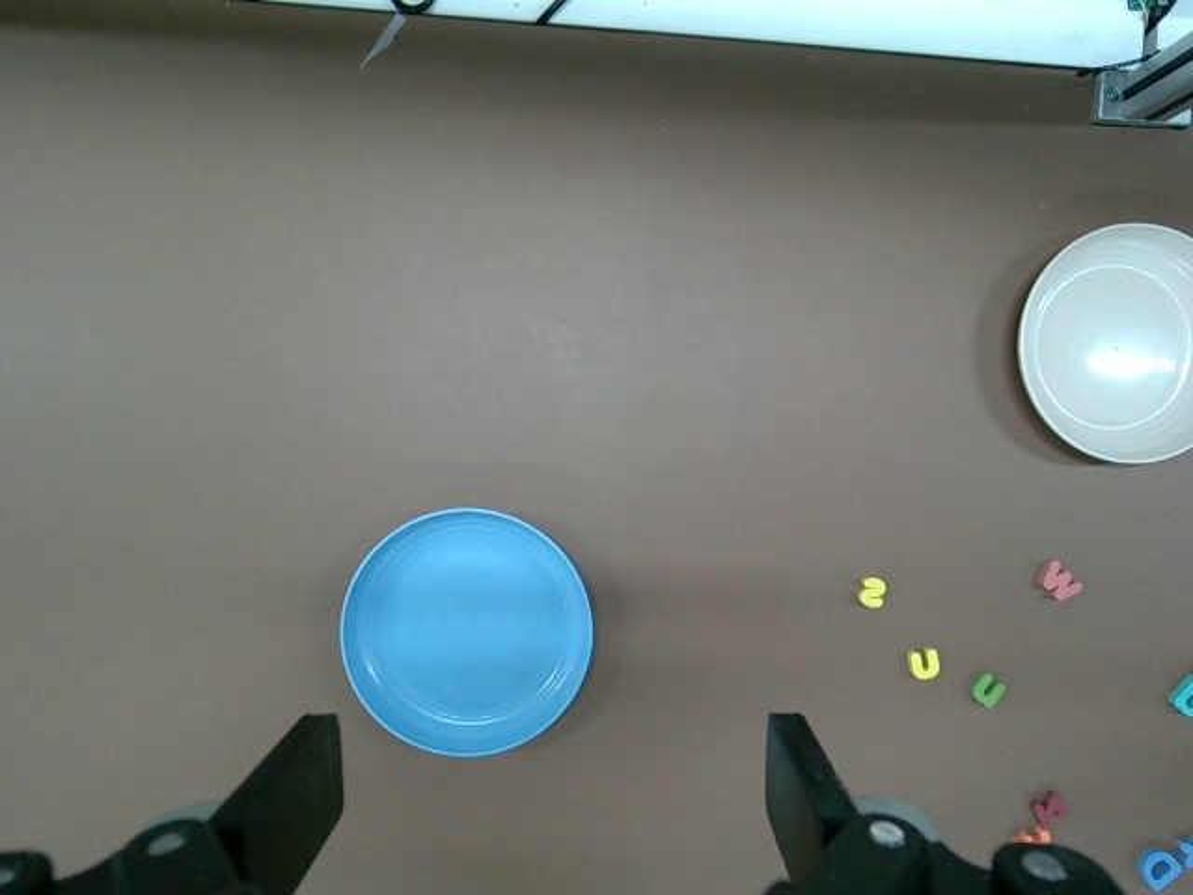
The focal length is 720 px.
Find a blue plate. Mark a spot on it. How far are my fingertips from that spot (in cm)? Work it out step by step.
Where the fingertips would meet: at (556, 728), depth ≈ 16.4 cm
Blue plate: at (466, 625), depth ≈ 58.9 cm
Forward = object depth - fingertip depth = 58.9 - 16.4 = 42.5 cm
Right of the fingertips ≈ -10.0 cm
Down from the fingertips ≈ 7.6 cm
Straight-line distance = sqrt(forward^2 + right^2 + down^2) = sqrt(42.5^2 + (-10.0)^2 + 7.6^2) = 44.3 cm
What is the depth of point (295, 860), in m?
0.128
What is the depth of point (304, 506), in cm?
58.6
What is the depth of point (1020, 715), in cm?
61.6
